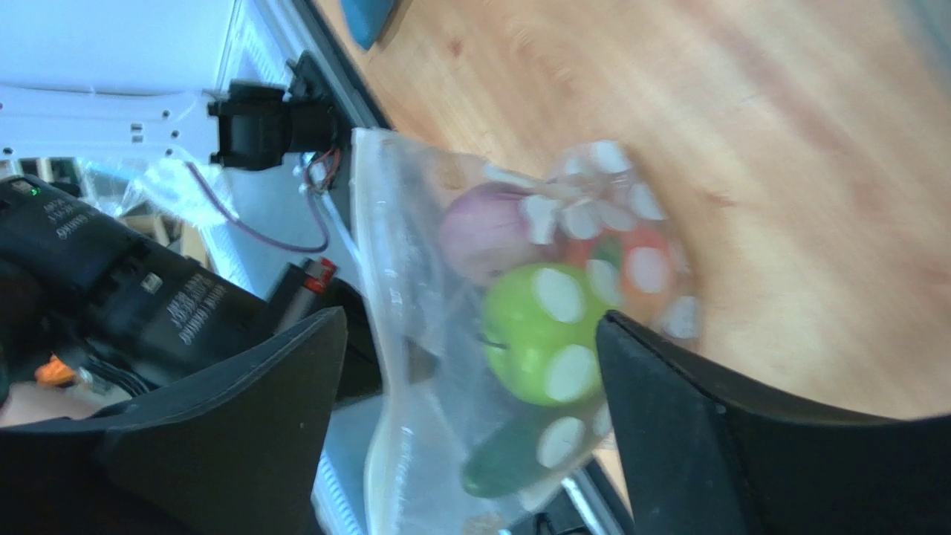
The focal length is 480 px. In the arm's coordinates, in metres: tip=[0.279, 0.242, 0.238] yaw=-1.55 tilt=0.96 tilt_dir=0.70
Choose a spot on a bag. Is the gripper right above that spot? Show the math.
Bag: at (446, 368)
Going straight down, the gripper lands at: (701, 241)
Gap right in the picture: about -0.058 m
Gap up in the picture: about -0.047 m
Picture right, in the arm's axes = (cos(yaw), sin(yaw)) = (cos(-1.55), sin(-1.55)) = (0.021, -1.000)
Picture up, in the arm's axes = (-sin(yaw), cos(yaw)) = (1.000, 0.021)
Move = gap right * picture right + gap up * picture up = -0.058 * (0.021, -1.000) + (-0.047) * (1.000, 0.021) = (-0.048, 0.057) m
Target = tip + move = (0.279, 0.242) + (-0.048, 0.057) = (0.231, 0.299) m
Distance to move = sqrt((-0.048)^2 + 0.057^2) = 0.075 m
Lined up (within 0.02 m)? 0.075 >= 0.02, so no
